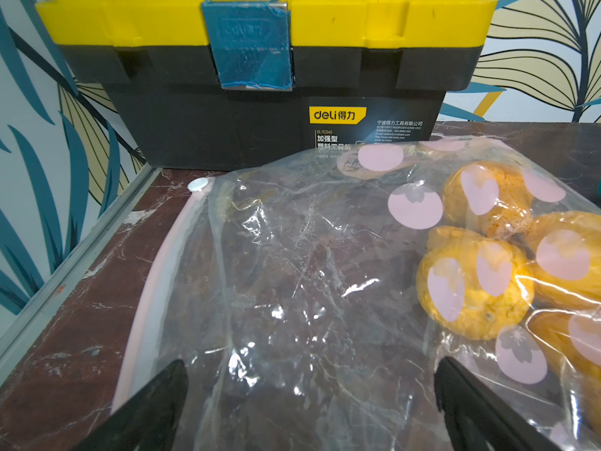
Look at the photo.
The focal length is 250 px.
Tell me the distance between point (545, 127) and point (341, 96). Measure in m. Just the number. 0.345
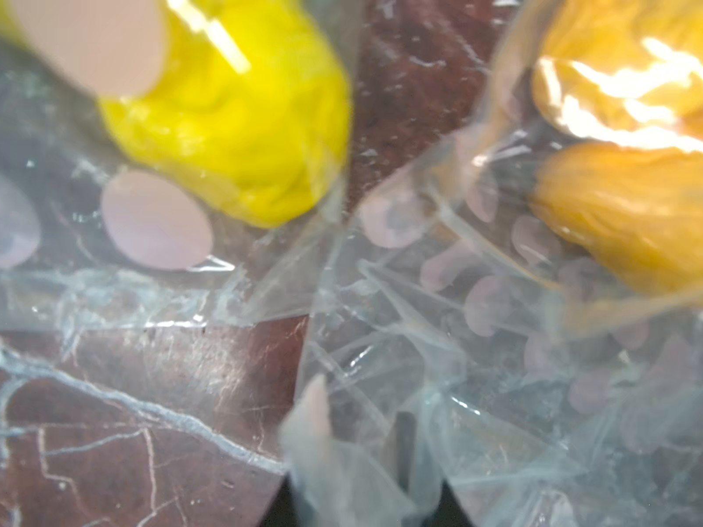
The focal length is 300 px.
Tell me the distance between point (122, 306) and point (390, 63). Measure in m. Just the number. 0.143
